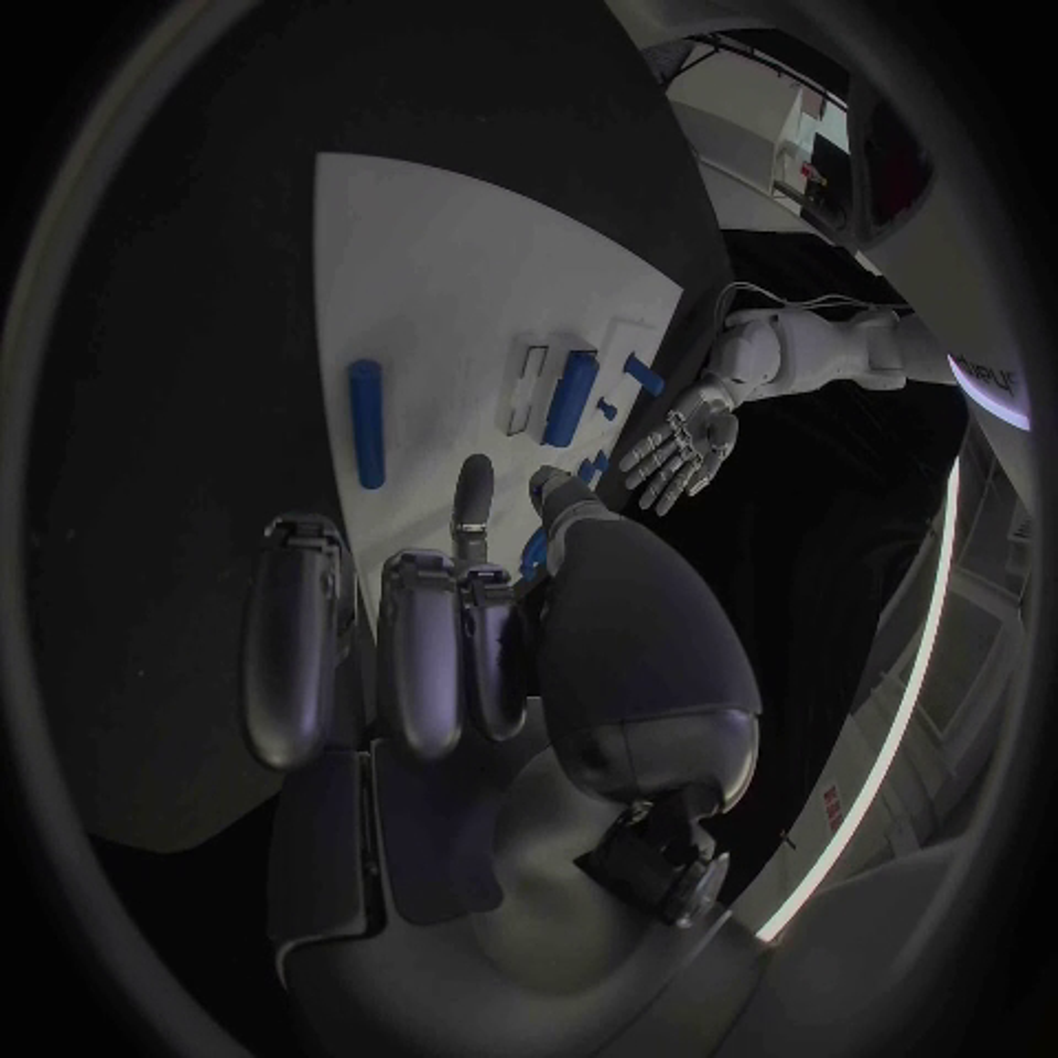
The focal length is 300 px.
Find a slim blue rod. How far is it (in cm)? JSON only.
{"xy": [369, 422], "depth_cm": 10.9}
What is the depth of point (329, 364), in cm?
9.6
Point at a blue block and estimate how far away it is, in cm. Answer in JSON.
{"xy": [569, 397], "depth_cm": 19.1}
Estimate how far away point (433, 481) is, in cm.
18.3
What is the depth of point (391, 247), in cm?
8.4
